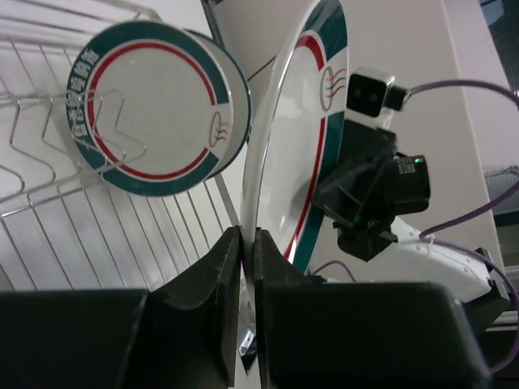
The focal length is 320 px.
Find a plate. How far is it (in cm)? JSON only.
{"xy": [150, 105], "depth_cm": 37.1}
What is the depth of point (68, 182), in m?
0.374
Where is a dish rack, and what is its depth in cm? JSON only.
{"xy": [76, 232], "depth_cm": 36.6}
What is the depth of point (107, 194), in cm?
42.0
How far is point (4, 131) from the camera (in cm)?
32.5
